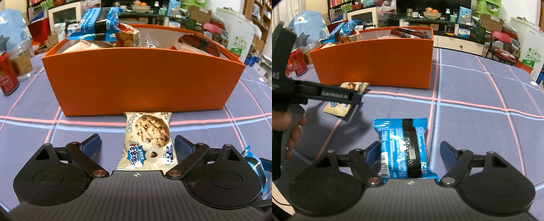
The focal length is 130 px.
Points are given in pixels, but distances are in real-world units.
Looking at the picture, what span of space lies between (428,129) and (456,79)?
0.169 m

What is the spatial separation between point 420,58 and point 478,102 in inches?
5.52

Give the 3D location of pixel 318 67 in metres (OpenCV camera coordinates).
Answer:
(-0.231, -0.112, 0.231)

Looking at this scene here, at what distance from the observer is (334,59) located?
0.216m

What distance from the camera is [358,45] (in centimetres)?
19.2

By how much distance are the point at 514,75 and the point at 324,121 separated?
1.919ft

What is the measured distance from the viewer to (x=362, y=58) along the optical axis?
214mm

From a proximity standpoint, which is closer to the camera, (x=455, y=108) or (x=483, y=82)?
(x=455, y=108)

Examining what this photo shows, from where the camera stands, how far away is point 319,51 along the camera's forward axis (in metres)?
0.201

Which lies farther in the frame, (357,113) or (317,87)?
(357,113)

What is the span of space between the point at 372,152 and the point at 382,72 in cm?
17.2

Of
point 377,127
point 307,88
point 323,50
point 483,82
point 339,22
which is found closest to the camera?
point 307,88

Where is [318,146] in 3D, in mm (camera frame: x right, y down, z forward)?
(-151, 53, 156)

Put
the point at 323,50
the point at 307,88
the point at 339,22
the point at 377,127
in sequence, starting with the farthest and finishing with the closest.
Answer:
the point at 339,22
the point at 323,50
the point at 377,127
the point at 307,88

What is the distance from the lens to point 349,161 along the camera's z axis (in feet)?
0.256

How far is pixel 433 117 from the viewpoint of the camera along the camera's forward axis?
0.202 meters

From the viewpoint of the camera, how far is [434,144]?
0.549 feet

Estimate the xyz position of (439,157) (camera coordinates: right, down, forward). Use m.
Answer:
(0.035, 0.057, 0.154)

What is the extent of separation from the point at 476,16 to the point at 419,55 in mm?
1864

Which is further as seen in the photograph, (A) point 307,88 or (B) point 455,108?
(B) point 455,108

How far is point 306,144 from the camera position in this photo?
0.509ft

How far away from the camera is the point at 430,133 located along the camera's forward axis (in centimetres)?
18.0

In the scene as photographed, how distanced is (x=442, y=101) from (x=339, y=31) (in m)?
0.280
